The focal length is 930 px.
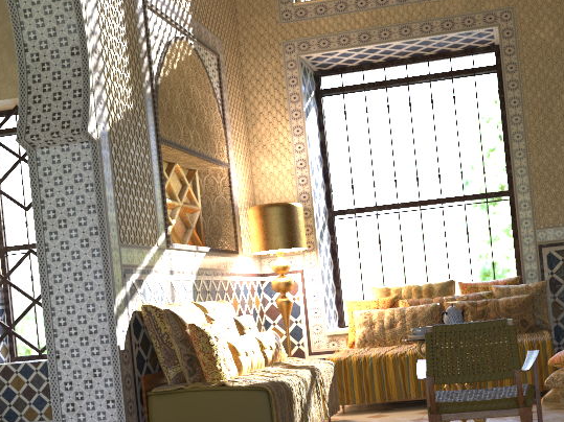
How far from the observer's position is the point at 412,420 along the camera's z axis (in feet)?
33.8

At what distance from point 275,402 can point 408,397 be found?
11.1 ft

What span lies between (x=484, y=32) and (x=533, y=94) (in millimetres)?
1161

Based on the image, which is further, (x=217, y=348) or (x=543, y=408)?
(x=543, y=408)

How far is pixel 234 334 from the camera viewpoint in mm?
9960

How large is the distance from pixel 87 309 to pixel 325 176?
248 inches

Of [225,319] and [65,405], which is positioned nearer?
[65,405]

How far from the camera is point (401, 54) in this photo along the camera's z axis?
45.4ft

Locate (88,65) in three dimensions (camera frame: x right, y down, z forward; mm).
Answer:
(-1731, -1299, 8679)

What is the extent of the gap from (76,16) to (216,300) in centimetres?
396

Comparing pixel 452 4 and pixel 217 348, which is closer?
pixel 217 348

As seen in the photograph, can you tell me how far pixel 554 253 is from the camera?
1232 cm

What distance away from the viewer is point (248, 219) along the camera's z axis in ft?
42.8

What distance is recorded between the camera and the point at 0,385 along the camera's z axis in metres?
14.3

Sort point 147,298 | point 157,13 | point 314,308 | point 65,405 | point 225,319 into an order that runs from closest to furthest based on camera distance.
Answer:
point 65,405
point 147,298
point 225,319
point 157,13
point 314,308

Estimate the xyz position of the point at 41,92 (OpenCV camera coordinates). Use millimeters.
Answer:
(-2177, -1064, 8781)

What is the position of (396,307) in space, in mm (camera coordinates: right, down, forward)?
(1545, 1309, 12438)

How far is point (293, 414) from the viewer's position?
890 cm

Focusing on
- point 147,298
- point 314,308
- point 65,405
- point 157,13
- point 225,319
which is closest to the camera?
point 65,405

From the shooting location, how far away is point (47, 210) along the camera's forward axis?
28.6 ft

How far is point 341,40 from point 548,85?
2.95m

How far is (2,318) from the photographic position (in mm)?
14973

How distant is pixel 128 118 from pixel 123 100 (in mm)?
175
